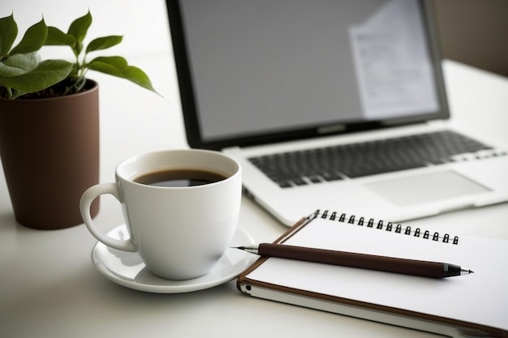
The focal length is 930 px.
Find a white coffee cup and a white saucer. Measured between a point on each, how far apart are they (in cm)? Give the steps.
White coffee cup: pixel (174, 212), depth ≈ 61.8 cm
White saucer: pixel (152, 283), depth ≈ 64.1 cm
Gap in the image plane ≈ 5.3 cm
Depth gap = 64.1 - 61.8 = 2.3 cm
Distance = √(gap in the image plane² + depth gap²) = √(5.3² + 2.3²) = 5.8 cm
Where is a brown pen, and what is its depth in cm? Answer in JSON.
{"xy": [359, 261], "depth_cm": 63.8}
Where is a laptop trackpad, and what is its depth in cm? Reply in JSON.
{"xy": [426, 188], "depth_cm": 80.1}
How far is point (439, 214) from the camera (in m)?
0.770
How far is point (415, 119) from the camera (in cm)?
96.8
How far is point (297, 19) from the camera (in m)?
0.923
